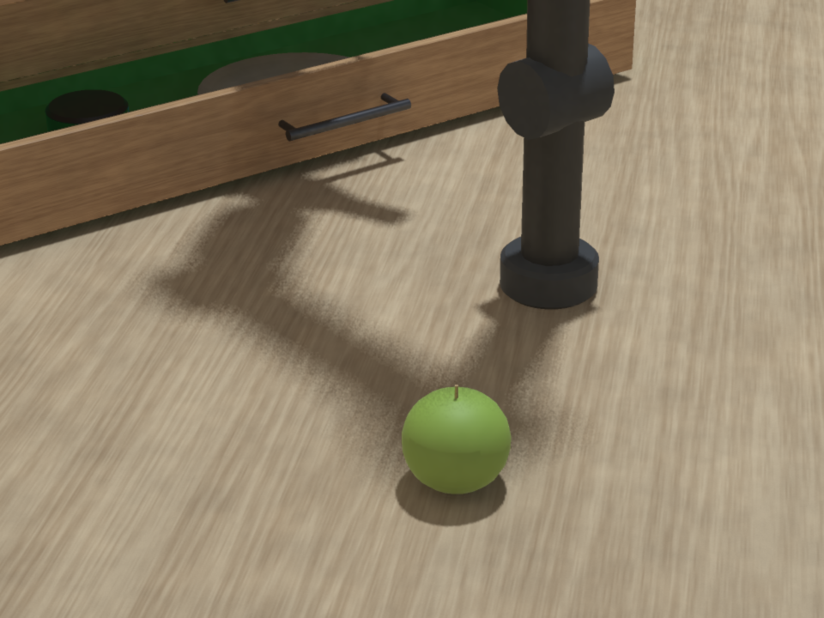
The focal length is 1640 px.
**Question:** Which is closer: the point at [406, 458], the point at [563, 212]?
**Answer:** the point at [406, 458]

**Question:** Depth to the point at [457, 474], please. No need to be exact.
**Answer:** approximately 4 feet

**Question:** Distance of the point at [597, 174] relative to the point at [457, 474]? No need to be exact.
**Answer:** approximately 2 feet

